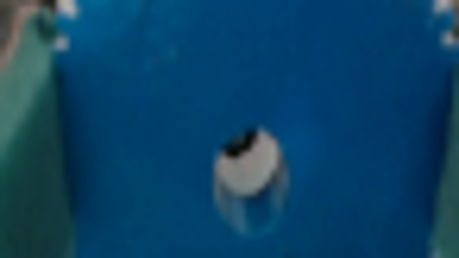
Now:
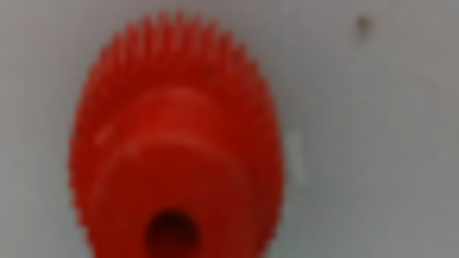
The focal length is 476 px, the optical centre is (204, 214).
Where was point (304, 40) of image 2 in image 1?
out of view
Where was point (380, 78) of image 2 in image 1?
out of view
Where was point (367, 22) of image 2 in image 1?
out of view
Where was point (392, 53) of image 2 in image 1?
out of view
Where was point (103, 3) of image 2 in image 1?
out of view
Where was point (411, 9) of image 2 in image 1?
out of view
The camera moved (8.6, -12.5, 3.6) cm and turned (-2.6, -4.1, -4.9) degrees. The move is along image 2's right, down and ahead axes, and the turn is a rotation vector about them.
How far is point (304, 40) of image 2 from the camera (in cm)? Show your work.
Same point in image 1: out of view, so can't triangulate
Depth ≈ 23.8 cm
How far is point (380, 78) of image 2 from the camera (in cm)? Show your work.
Same point in image 1: out of view, so can't triangulate
Depth ≈ 24.3 cm
